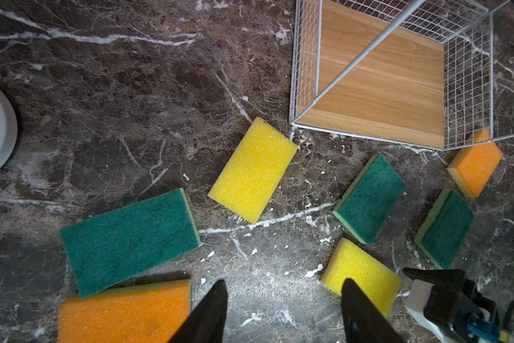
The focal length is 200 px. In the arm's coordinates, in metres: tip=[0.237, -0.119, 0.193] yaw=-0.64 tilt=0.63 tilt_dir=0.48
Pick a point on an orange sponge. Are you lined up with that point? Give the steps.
Orange sponge: at (125, 319)
Where the gripper would land if lowered straight down: (238, 229)
Error right in the picture ~ -0.116 m
Error up in the picture ~ -0.077 m
Picture right, in the arm's axes = (cos(yaw), sin(yaw)) = (cos(-0.64), sin(-0.64)) = (0.802, -0.597)
Picture up, in the arm's axes = (-sin(yaw), cos(yaw)) = (0.597, 0.802)
Move = error right * picture right + error up * picture up = -0.116 * (0.802, -0.597) + (-0.077) * (0.597, 0.802) = (-0.139, 0.007) m
Target = tip + move = (0.237, -0.119) + (-0.139, 0.007) = (0.098, -0.112) m
Length of the move = sqrt((-0.139)**2 + 0.007**2) = 0.139 m
Lined up (within 0.02 m)? 0.139 >= 0.02, so no
